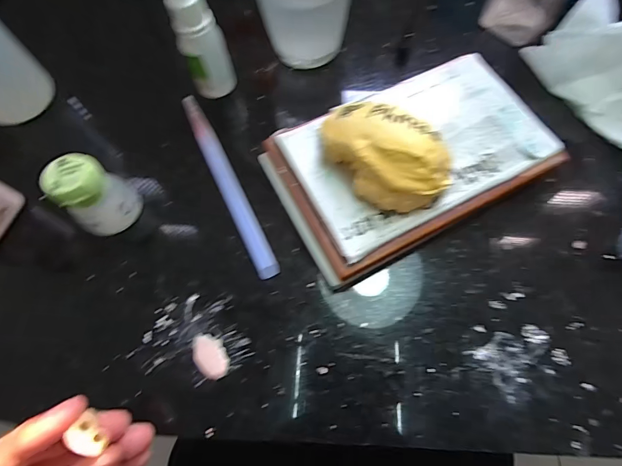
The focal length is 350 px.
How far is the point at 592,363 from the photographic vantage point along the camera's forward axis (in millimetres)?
176

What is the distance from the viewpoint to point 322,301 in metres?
0.194

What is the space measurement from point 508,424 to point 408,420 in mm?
48

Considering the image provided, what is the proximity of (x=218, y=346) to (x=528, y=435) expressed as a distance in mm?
158

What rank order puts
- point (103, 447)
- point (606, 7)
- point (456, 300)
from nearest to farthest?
point (103, 447), point (456, 300), point (606, 7)

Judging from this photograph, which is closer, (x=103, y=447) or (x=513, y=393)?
(x=103, y=447)

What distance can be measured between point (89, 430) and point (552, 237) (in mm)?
249

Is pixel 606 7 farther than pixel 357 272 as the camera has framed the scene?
Yes

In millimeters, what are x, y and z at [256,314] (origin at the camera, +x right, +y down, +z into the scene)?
(-29, 44, 194)

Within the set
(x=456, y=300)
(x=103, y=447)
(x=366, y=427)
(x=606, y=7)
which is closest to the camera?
(x=103, y=447)

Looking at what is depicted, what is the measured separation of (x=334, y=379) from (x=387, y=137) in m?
0.122

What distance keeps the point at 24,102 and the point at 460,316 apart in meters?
0.305

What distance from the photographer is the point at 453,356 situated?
0.182 metres

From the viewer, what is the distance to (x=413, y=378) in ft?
0.588

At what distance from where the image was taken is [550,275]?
194 millimetres

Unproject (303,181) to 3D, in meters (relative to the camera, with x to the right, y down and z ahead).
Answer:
(-0.004, -0.028, 0.195)

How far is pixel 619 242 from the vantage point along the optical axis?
0.198 m

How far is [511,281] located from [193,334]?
17.7cm

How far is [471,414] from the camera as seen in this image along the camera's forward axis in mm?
171

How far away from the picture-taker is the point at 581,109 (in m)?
0.230

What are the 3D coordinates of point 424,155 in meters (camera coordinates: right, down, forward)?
(0.053, -0.036, 0.163)

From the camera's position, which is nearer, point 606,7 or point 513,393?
point 513,393

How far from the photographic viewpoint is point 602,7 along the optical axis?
0.215 meters
